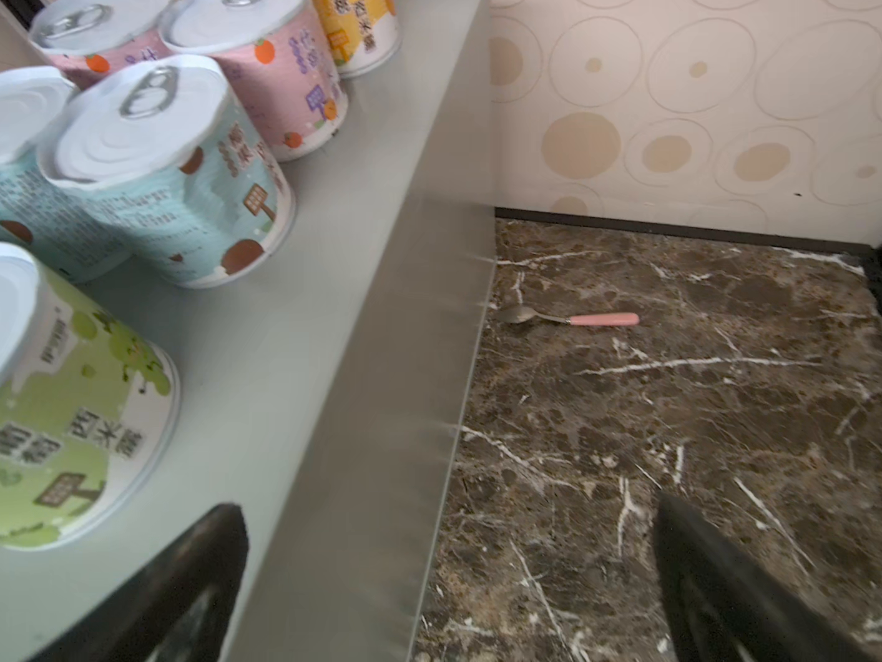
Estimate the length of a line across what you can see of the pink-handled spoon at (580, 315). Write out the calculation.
True size ≈ 17.9 cm
Endpoints: (495, 313), (638, 318)
Apparent size = √((638 − 495)² + (318 − 313)²) = 143 px
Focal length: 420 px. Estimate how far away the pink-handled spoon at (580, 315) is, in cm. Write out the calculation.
Depth = focal length × true size / apparent size = 420 × 17.9 / 143 = 52.6 cm
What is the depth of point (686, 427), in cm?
46.7
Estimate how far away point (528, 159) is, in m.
0.621
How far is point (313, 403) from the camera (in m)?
0.158
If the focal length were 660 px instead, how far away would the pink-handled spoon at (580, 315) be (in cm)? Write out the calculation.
Depth = focal length × true size / apparent size = 660 × 17.9 / 143 = 82.6 cm
